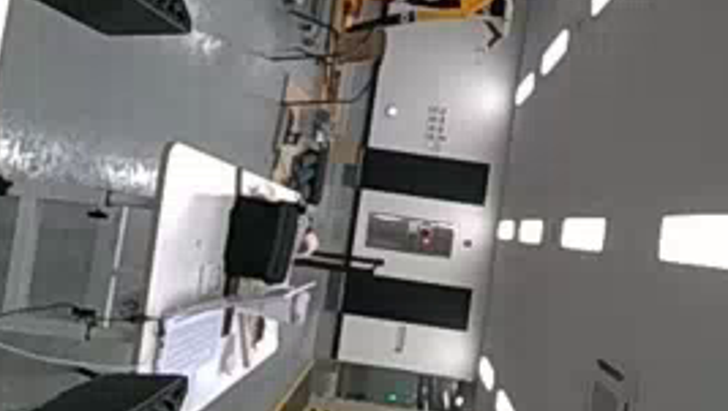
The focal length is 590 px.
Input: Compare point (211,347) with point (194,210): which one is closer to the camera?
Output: point (194,210)
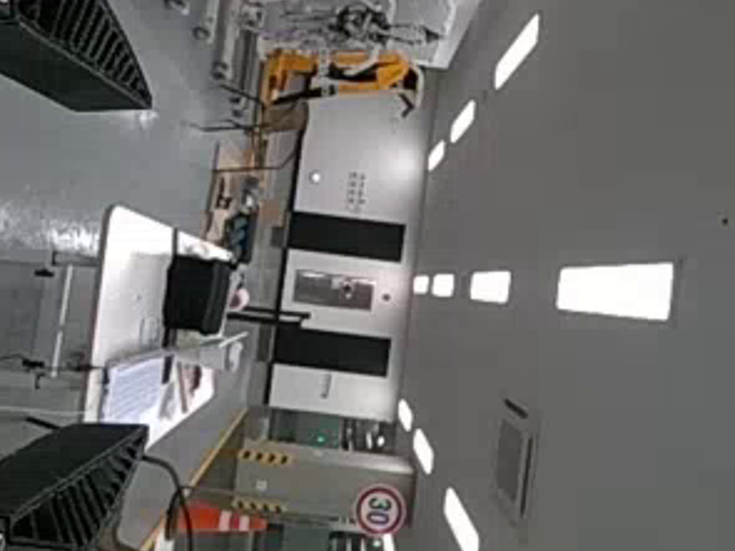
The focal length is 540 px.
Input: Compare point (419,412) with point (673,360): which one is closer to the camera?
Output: point (673,360)
